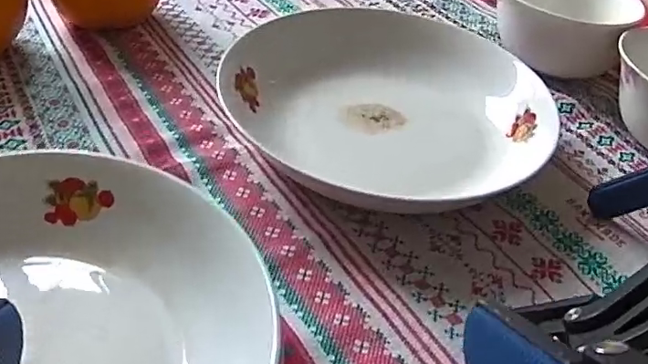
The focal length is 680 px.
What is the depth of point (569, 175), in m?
0.340
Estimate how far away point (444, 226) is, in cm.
30.9
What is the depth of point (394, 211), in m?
0.294
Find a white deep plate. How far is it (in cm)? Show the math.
Position in the image: (386, 110)
Edge pixels: (217, 80), (556, 141)
Size in the image = sqrt((556 - 217)**2 + (141 - 80)**2) = 344 px
Actual size ~ 17.5 cm
Distance from the camera = focal length * actual size / size in the image = 680 * 17.5 / 344 = 34.6 cm
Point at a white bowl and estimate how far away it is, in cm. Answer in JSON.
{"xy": [543, 15], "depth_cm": 38.6}
